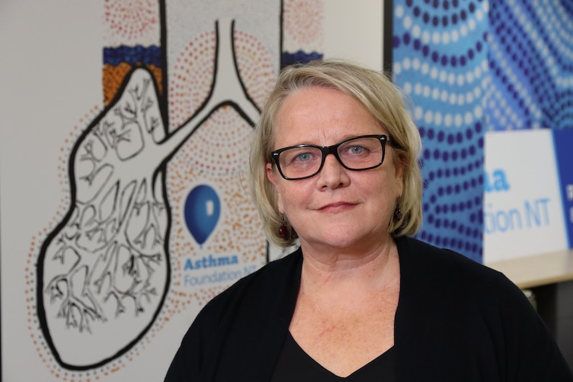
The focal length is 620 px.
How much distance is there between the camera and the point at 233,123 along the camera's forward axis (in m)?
2.44

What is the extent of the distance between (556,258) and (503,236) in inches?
16.1

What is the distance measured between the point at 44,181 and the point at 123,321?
0.57 m

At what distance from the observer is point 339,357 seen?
1352 millimetres

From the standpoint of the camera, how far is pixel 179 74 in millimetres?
2283

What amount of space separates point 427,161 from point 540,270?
101 cm

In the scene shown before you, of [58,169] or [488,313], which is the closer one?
[488,313]

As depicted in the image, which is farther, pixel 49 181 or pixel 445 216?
pixel 445 216

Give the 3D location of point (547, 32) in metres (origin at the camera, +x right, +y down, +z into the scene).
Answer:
(1.76, -1.07, 4.20)

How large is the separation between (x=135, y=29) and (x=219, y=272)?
97cm

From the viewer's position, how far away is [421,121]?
10.4 ft

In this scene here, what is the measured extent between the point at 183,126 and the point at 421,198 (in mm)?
1032

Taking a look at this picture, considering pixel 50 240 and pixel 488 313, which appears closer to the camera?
pixel 488 313

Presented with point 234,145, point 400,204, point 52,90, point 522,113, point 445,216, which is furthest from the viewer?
point 522,113

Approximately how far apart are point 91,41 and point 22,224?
644mm

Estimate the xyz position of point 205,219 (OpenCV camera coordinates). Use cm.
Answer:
(-31, 11, 239)

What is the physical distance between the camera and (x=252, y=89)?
97.0 inches

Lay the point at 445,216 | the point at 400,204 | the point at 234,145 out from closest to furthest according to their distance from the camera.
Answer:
1. the point at 400,204
2. the point at 234,145
3. the point at 445,216

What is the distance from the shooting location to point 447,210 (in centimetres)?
333

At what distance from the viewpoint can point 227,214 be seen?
246cm

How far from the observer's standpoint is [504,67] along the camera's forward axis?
3.95m

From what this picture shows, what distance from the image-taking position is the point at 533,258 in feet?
12.9

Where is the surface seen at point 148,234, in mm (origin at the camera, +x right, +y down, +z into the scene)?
(-501, 159, 2260)
